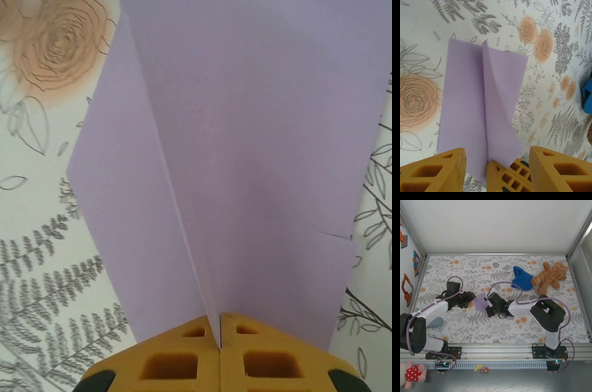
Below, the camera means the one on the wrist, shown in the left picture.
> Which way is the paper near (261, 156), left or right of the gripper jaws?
right
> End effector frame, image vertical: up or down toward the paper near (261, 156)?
up
